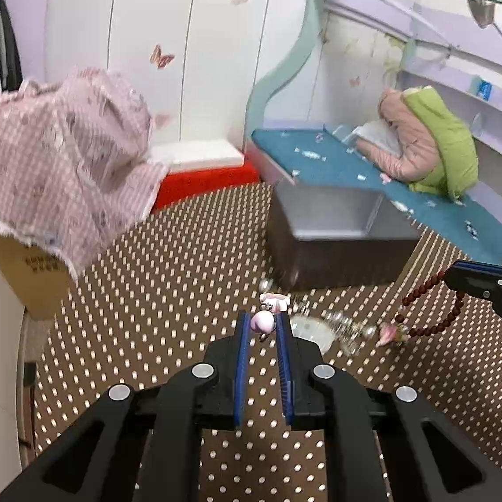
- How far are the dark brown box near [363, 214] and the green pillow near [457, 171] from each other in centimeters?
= 119
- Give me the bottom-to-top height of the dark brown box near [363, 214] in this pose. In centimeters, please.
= 7
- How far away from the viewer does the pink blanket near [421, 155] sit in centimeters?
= 110
